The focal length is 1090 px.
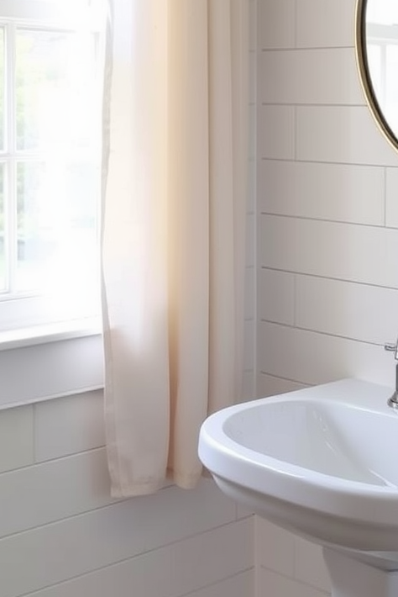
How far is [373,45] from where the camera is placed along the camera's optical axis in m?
2.16

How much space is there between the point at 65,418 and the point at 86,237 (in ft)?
1.27

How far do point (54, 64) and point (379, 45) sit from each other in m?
0.67

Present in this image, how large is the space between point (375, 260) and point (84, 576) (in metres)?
0.87

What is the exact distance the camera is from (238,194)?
2.30 metres

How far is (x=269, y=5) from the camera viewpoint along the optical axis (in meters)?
2.39

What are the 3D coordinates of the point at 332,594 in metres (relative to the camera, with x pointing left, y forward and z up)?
(-0.24, 2.04, -0.53)

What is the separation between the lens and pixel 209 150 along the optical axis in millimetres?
2207

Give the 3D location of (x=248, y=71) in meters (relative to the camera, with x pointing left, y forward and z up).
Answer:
(-0.11, 2.35, 0.50)

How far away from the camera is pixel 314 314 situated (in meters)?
2.40

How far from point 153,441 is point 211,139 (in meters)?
0.62

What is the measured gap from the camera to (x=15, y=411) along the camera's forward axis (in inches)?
82.5

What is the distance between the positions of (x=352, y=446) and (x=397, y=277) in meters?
0.35

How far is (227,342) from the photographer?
89.8 inches

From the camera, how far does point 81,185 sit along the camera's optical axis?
2290 mm

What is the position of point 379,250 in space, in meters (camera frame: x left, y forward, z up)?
(-0.37, 2.24, 0.10)

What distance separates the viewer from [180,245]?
218 cm

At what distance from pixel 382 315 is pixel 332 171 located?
0.32m
